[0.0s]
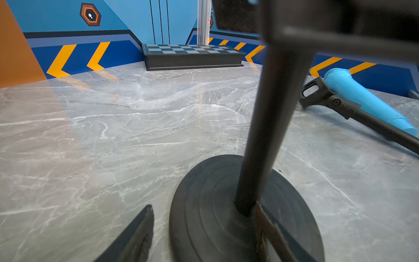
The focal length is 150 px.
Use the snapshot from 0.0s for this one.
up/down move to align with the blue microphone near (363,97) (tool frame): Up 1.2 centimetres.
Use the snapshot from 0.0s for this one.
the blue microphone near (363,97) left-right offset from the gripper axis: Right 29.8 centimetres.
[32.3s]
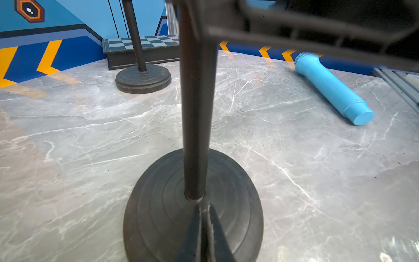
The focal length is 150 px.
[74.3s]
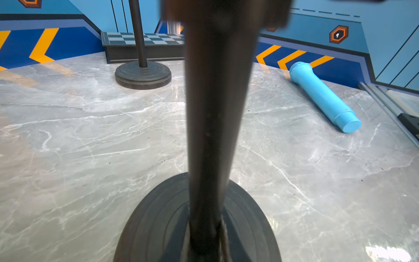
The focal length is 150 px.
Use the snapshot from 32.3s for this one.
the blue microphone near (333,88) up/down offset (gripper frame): Up 2.9 centimetres.
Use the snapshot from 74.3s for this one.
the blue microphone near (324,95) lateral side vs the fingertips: Right.
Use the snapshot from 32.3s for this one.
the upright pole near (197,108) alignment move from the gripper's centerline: Left 0.4 centimetres; up 6.5 centimetres.
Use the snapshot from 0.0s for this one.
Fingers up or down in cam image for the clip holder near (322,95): Up.
